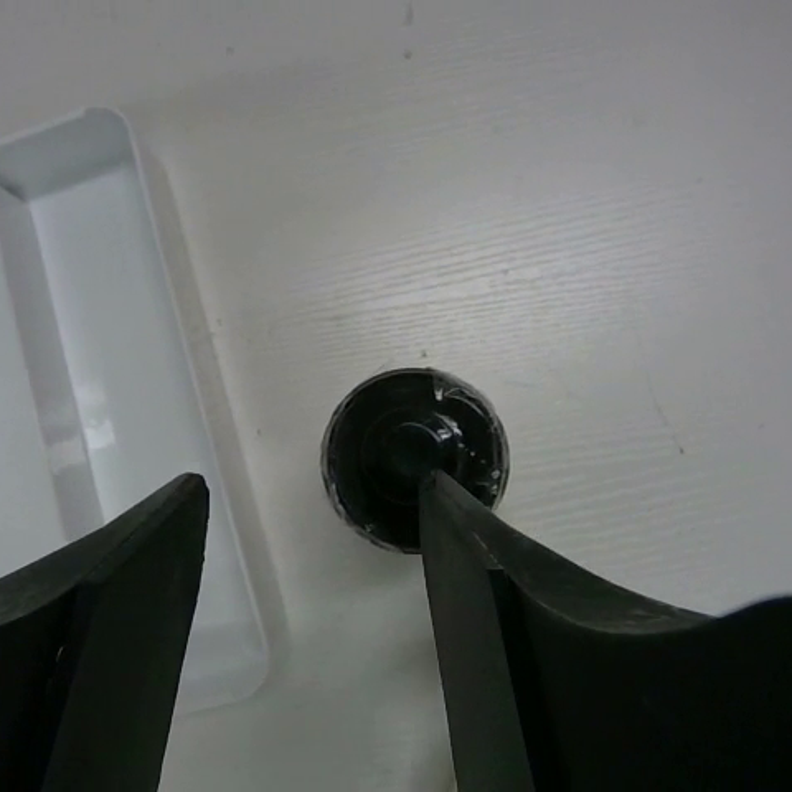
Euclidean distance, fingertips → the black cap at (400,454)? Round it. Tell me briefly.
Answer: From the end effector fingertips to the black cap at (400,454) it is 0.05m.
